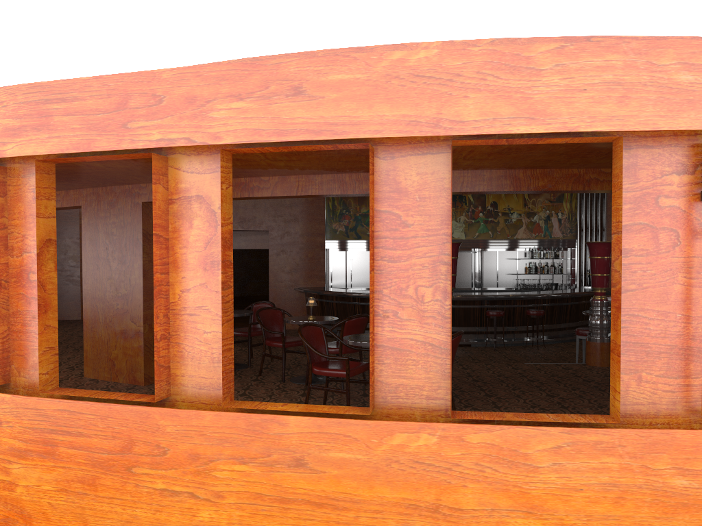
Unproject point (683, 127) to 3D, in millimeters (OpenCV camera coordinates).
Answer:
(1613, -700, 2945)

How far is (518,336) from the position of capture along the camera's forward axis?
41.1 ft

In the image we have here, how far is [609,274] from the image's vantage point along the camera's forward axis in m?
7.90

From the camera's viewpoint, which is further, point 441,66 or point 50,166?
point 50,166

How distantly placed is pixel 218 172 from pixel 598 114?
2074mm

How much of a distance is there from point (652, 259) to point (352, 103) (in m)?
1.76

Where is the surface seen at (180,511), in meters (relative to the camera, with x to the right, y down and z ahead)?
(-0.96, 1.35, 3.42)

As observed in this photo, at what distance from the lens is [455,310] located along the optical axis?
12310mm

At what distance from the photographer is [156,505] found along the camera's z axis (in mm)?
3464

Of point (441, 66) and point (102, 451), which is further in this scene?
point (102, 451)

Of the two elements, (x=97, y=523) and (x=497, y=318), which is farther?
(x=497, y=318)

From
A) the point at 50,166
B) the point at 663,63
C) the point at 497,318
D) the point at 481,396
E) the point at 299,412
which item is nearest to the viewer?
the point at 663,63

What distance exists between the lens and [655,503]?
3.00 meters

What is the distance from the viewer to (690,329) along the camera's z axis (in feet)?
10.4

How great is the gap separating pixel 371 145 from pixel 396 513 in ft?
6.35

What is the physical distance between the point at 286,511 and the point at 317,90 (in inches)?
88.7

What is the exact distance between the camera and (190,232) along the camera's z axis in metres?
3.60

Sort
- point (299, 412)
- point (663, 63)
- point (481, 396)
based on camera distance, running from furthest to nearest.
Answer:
point (481, 396)
point (299, 412)
point (663, 63)

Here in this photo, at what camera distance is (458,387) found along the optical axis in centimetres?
669

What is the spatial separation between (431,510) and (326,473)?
57 centimetres

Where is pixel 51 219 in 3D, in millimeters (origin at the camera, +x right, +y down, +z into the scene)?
(-1897, -329, 3846)

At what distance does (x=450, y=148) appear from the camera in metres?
3.27

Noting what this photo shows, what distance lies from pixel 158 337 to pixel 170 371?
25cm
